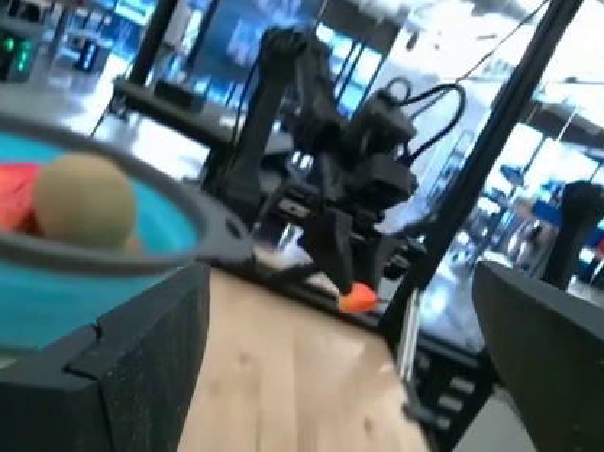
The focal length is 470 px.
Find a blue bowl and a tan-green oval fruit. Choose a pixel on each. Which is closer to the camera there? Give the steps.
Blue bowl: at (5, 290), depth: about 20.1 cm
Tan-green oval fruit: at (84, 206), depth: about 23.8 cm
Depths: 20.1 < 23.8
Closer to the camera: blue bowl
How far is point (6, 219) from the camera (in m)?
0.249
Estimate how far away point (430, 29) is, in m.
5.296
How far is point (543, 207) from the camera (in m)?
5.396
